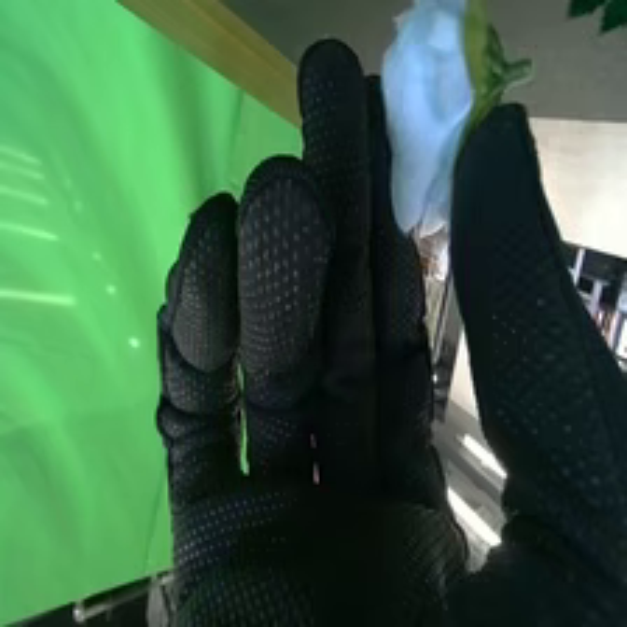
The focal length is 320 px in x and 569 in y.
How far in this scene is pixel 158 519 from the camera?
1.238m

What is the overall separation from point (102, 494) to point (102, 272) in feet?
1.555

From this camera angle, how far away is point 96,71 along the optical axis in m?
0.896

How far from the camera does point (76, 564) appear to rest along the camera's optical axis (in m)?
1.140

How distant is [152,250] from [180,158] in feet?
0.662

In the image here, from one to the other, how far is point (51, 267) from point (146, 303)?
26.4cm

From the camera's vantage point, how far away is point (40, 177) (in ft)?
2.878

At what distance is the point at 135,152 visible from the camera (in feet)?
3.255

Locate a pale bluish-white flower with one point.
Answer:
[424, 104]

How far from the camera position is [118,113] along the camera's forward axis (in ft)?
3.103

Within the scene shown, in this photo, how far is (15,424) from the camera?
970mm

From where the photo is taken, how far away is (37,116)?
84.6 cm

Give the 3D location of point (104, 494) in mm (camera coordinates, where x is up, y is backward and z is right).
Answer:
(-377, -1150, -777)

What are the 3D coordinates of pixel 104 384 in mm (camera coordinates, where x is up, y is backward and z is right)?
(-142, -1082, -730)

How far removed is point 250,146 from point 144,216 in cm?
40.0

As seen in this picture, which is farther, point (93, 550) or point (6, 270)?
point (93, 550)
